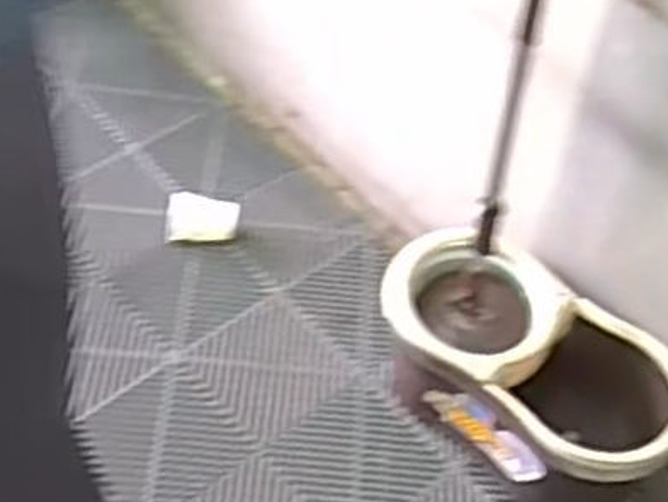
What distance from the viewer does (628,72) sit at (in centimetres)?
129.5

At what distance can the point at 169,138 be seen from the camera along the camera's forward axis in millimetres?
1943

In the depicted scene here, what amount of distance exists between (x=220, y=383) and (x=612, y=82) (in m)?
0.718

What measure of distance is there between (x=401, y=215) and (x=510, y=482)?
53.2 cm

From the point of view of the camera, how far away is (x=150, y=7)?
219.8 cm

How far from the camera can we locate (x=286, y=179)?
6.611 feet

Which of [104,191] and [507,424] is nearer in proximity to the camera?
[507,424]

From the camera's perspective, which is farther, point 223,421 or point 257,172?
point 257,172

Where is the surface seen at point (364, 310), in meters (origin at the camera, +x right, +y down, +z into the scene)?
(0.047, 0.092, 1.706)

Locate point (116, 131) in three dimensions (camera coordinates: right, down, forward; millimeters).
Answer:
(-375, -205, 1922)

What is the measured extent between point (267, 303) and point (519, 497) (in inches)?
19.42

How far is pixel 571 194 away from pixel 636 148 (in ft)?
0.414

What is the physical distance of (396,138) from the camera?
190.1cm

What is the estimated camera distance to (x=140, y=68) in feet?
6.865

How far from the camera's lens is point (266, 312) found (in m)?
1.731

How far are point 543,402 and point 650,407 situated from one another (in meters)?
0.152

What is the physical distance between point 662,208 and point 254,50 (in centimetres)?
90.8

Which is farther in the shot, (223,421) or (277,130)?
(277,130)

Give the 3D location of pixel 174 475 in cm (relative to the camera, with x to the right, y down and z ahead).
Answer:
(-22.2, 31.2, 154.1)

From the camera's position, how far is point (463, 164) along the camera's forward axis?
1.825 metres

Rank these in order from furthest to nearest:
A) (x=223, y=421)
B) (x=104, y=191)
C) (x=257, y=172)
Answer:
1. (x=257, y=172)
2. (x=104, y=191)
3. (x=223, y=421)

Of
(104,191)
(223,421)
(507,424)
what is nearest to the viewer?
(507,424)

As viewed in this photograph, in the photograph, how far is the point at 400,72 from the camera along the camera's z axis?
186.8 cm
